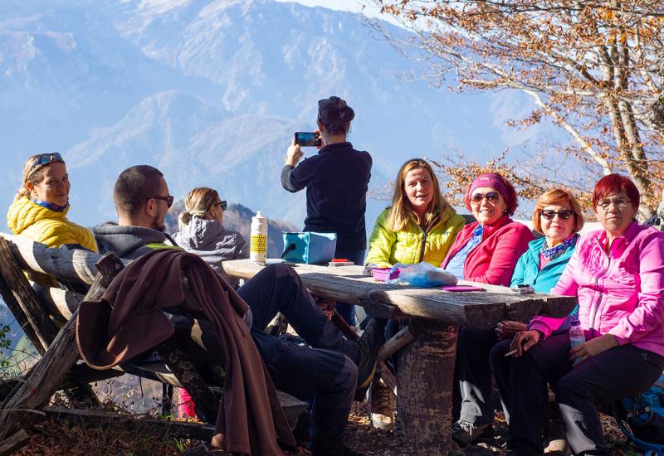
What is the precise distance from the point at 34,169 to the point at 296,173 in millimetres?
1710

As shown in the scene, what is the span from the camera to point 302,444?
4.05 m

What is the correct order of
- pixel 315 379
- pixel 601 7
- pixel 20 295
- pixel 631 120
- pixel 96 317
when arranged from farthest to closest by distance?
pixel 631 120, pixel 601 7, pixel 20 295, pixel 315 379, pixel 96 317

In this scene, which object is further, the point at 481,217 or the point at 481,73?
the point at 481,73

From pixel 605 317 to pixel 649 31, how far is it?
19.8 feet

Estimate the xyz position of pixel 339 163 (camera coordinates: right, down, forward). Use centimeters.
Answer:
(5, -44, 534)

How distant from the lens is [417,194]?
15.9 feet

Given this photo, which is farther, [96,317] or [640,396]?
[640,396]

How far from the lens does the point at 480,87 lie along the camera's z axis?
35.7ft

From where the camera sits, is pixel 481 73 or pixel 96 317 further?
pixel 481 73

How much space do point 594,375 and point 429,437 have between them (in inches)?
33.1

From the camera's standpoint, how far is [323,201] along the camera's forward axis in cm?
535

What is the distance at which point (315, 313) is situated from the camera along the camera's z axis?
145 inches

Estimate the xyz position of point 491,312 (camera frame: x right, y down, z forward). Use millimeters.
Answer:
(684, 364, 3311)

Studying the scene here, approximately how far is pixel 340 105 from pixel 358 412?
206 cm

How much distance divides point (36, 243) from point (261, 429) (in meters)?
1.91

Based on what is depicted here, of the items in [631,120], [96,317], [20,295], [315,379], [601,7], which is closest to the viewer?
[96,317]

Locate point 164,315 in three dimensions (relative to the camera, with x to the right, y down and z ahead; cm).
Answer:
(-61, 32, 284)

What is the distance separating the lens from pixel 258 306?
3.63 m

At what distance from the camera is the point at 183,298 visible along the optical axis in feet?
8.99

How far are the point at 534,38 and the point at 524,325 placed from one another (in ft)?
20.5

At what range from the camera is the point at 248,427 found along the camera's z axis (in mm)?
2879

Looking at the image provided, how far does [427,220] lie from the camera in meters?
4.91
